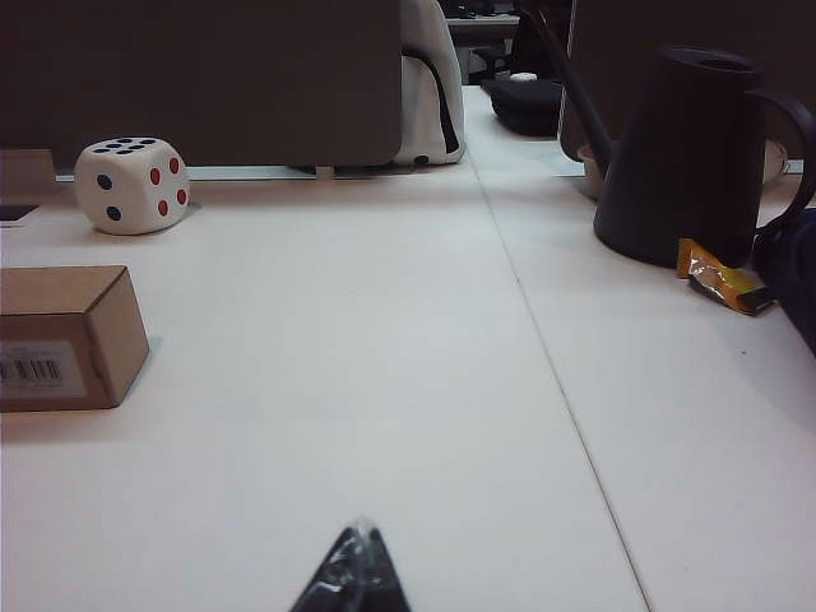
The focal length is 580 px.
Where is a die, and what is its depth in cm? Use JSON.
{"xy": [131, 181], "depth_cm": 55.8}
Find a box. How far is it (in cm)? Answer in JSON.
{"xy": [72, 330], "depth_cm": 32.8}
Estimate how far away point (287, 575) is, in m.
0.26
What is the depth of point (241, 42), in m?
0.65
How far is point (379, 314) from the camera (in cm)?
45.3
